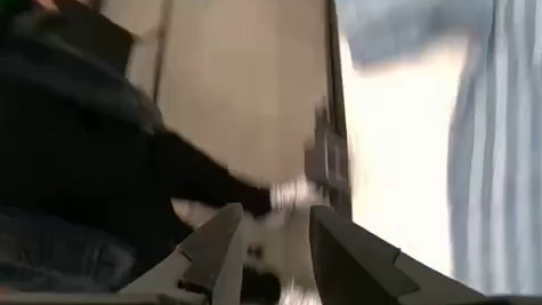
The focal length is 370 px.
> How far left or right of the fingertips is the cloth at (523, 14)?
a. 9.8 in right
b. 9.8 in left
a
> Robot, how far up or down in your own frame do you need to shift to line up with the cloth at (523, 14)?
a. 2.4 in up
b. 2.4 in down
a
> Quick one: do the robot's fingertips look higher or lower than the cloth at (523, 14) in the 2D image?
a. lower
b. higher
a
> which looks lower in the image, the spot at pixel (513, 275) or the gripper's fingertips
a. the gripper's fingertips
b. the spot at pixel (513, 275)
b
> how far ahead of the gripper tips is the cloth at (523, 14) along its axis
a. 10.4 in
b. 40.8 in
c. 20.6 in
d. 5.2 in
a
